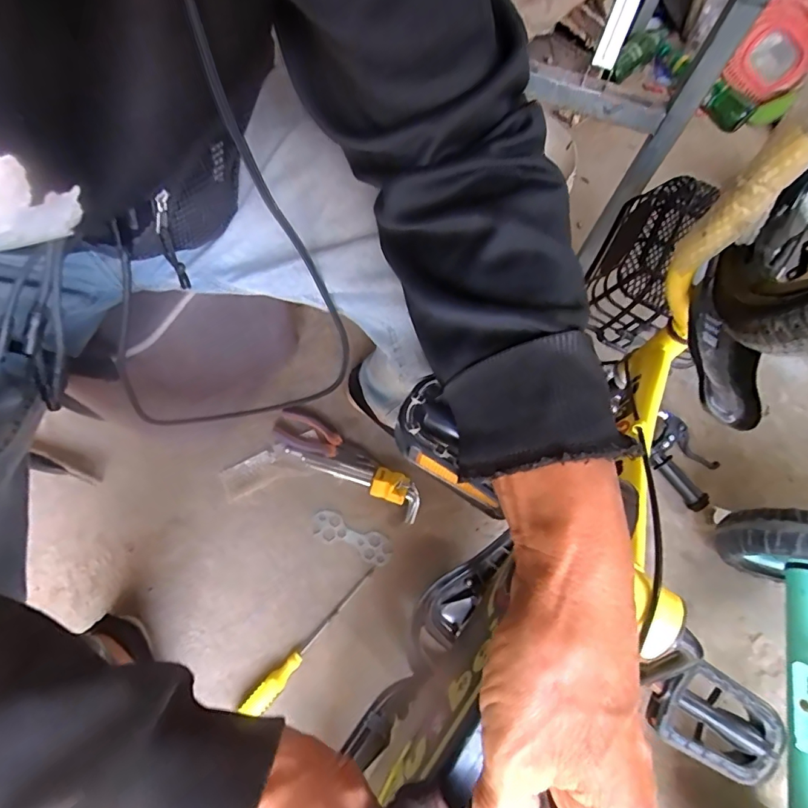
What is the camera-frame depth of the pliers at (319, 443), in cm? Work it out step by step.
Edges: (279, 415), (374, 472)
Actual size across the view ~ 17.6 cm
Size in the image = sqrt((374 - 279)**2 + (472 - 415)**2) = 111 px
Focal length ~ 470 px
Distance from the camera = focal length * actual size / size in the image = 470 * 17.6 / 111 = 74.5 cm
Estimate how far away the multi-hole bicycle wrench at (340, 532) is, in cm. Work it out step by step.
Edges: (313, 517), (389, 557)
Actual size across the view ~ 12.8 cm
Size in the image = sqrt((389 - 313)**2 + (557 - 517)**2) = 86 px
Distance from the camera = focal length * actual size / size in the image = 470 * 12.8 / 86 = 70.0 cm
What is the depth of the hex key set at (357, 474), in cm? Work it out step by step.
Edges: (282, 443), (415, 519)
Actual size across the view ~ 23.5 cm
Size in the image = sqrt((415 - 282)**2 + (519 - 443)**2) = 153 px
Distance from the camera = focal length * actual size / size in the image = 470 * 23.5 / 153 = 72.2 cm
